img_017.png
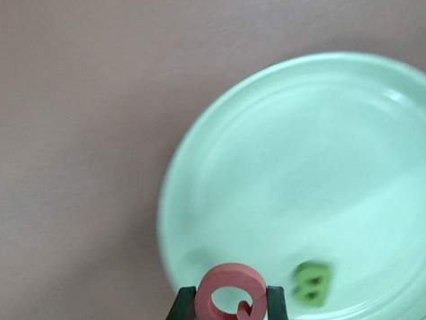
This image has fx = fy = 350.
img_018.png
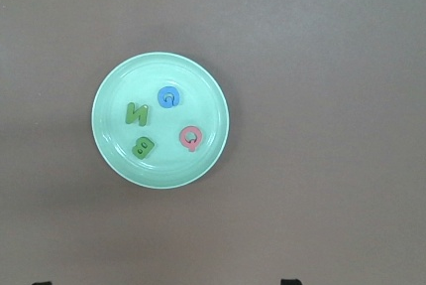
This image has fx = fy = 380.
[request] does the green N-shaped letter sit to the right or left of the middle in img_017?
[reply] right
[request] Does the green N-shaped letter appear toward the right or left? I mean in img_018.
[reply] left
